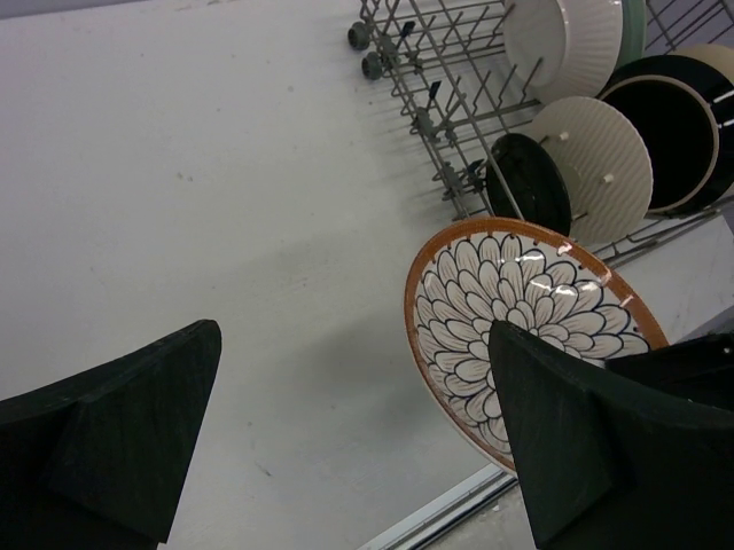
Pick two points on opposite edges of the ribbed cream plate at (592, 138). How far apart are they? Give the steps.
Real span ≈ 16.5 cm
Edges: (567, 99), (626, 233)
Span in pixels = √((626 - 567)² + (233 - 99)²) = 146 px
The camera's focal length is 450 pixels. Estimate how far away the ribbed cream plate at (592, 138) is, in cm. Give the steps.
Depth = focal length · real span / span in pixels = 450 · 16.5 / 146 = 50.9 cm
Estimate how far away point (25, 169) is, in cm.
46.7
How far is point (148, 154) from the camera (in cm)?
50.6
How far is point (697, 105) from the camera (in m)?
0.488
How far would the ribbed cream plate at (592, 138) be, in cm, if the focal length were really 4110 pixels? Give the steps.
Depth = focal length · real span / span in pixels = 4110 · 16.5 / 146 = 464.5 cm
